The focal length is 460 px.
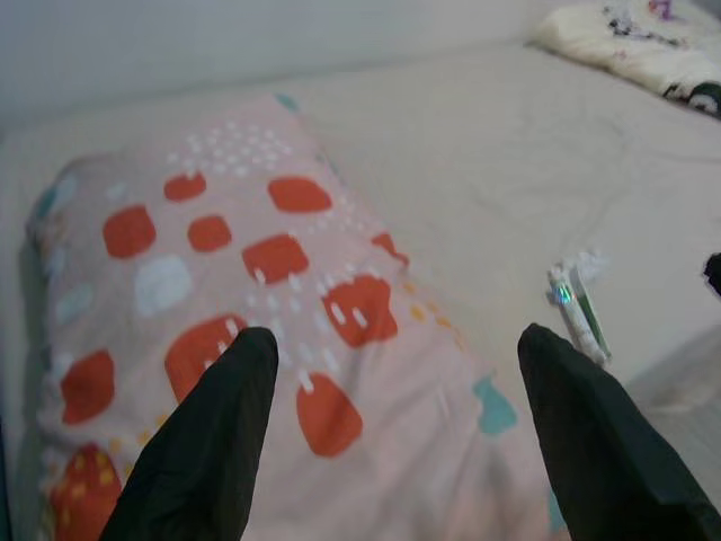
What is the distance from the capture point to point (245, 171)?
18.61 inches

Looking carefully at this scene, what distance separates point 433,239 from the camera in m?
0.641

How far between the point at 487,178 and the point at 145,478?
75.7cm

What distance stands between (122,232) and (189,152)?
124mm

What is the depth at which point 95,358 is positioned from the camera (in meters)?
0.339

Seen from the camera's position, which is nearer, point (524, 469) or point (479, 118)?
point (524, 469)

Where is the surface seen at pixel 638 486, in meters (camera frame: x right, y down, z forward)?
(0.039, 0.030, 0.064)

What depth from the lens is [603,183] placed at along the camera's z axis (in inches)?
30.78

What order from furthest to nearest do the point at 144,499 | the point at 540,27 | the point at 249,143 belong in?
the point at 540,27 > the point at 249,143 > the point at 144,499

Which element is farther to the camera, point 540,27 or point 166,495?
point 540,27

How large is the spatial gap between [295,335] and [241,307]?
0.164ft

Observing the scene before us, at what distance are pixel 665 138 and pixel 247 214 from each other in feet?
2.831

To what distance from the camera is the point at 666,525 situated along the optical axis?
0.199ft

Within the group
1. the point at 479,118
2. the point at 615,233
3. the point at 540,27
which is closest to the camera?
the point at 615,233

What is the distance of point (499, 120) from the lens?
2.936 feet

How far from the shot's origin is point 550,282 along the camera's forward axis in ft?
1.954

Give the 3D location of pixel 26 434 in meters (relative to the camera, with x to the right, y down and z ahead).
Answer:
(-0.326, 0.160, 0.446)

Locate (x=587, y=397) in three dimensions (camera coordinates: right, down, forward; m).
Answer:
(0.039, 0.022, 0.078)

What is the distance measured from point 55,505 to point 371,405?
0.676 feet

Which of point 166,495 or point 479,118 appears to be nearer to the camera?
point 166,495

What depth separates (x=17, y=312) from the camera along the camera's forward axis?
544mm

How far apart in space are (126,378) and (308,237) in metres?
0.183

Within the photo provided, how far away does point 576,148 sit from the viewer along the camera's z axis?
85.0 cm
